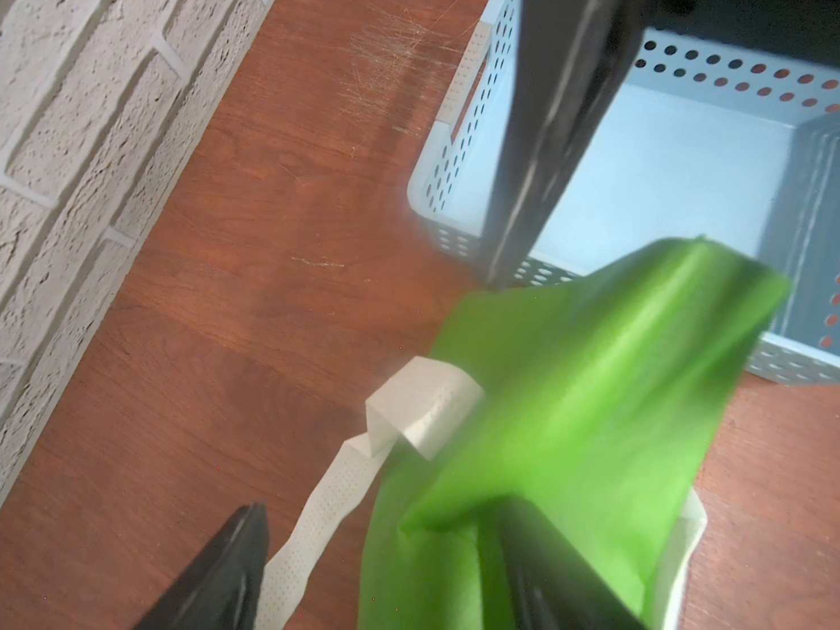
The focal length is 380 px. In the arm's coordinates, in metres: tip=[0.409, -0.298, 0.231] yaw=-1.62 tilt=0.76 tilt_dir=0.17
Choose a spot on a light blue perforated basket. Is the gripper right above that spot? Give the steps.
Light blue perforated basket: pixel (760, 151)
Spot straight below the gripper: (444, 445)
Gap right in the picture ≈ 0.261 m
Gap up in the picture ≈ 0.210 m
Picture right, in the arm's axes = (cos(yaw), sin(yaw)) = (cos(-1.62), sin(-1.62)) = (-0.049, -0.999)
Picture up, in the arm's axes = (-sin(yaw), cos(yaw)) = (0.999, -0.049)
Move = gap right × picture right + gap up × picture up = 0.261 × (-0.049, -0.999) + 0.210 × (0.999, -0.049) = (0.197, -0.271) m
New position = tip + move = (0.409, -0.298) + (0.197, -0.271) = (0.606, -0.569) m
Length of the move = √(0.197² + (-0.271)²) = 0.335 m
Lined up (within 0.02 m)? 0.335 ≥ 0.02, so no
